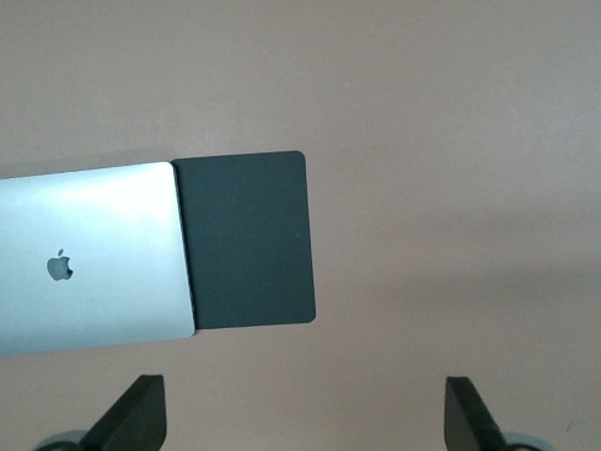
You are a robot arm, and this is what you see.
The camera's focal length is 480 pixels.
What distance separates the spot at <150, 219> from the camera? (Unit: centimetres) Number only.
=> 57.4
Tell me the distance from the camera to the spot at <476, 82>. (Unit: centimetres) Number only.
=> 54.6
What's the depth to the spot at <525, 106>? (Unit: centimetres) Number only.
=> 54.5
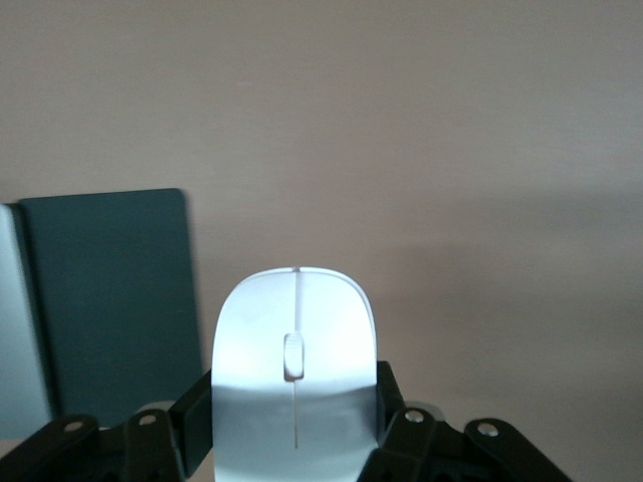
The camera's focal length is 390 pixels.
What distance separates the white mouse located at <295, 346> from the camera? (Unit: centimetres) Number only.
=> 12.7
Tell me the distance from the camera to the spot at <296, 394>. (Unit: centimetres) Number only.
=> 12.7
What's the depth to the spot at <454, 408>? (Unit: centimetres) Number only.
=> 30.1
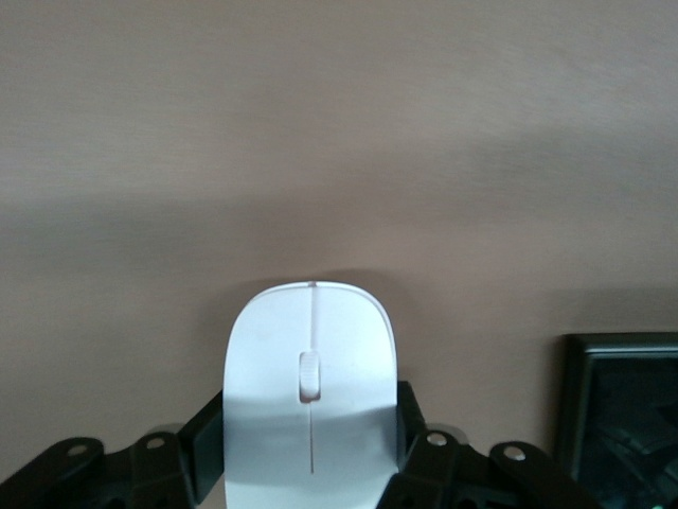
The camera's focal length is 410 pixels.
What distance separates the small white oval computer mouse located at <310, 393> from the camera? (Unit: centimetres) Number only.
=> 12.9
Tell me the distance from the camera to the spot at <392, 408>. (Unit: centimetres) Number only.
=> 13.1
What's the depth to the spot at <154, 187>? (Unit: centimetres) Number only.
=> 15.5
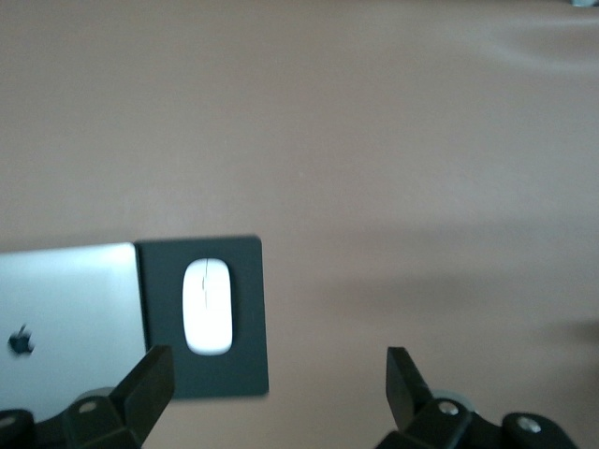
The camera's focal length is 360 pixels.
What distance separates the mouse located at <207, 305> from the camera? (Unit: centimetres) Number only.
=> 44.8
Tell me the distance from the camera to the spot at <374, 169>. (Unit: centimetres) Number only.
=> 45.6
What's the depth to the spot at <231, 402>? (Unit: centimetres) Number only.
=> 46.2
